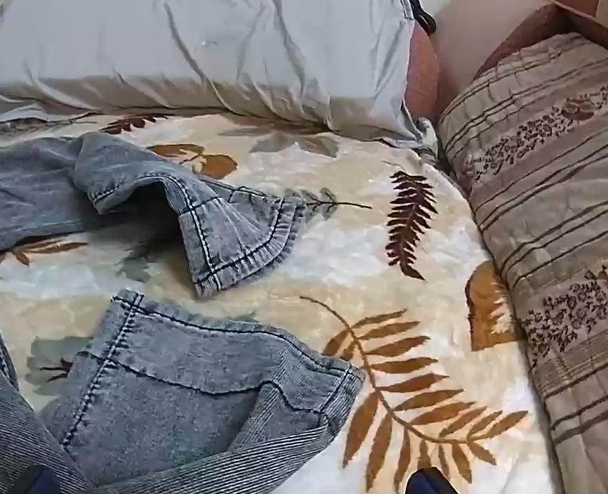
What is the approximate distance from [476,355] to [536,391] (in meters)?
0.060

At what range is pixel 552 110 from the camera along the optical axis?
0.470 meters

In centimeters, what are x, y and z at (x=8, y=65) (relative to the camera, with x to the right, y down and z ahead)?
(-38.4, -28.1, 46.9)

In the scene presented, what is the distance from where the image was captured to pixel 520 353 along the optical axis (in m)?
0.328

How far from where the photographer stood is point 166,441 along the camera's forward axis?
0.629ft

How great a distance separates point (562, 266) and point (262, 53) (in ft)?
1.425

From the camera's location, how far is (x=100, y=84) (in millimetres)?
506

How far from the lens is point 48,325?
0.805 feet

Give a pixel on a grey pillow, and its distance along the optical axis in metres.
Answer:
(201, 19), 0.532 metres

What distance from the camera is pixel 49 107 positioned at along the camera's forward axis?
0.494 metres

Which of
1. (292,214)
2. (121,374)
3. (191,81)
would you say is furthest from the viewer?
(191,81)

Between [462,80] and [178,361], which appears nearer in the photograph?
[178,361]

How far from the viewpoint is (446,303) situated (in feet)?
1.172

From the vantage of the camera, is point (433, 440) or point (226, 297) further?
point (226, 297)

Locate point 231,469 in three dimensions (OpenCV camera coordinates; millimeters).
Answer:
(-28, 90, 159)

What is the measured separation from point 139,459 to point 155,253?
0.563 feet

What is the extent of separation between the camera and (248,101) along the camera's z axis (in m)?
0.550

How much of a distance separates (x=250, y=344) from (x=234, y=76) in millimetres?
412
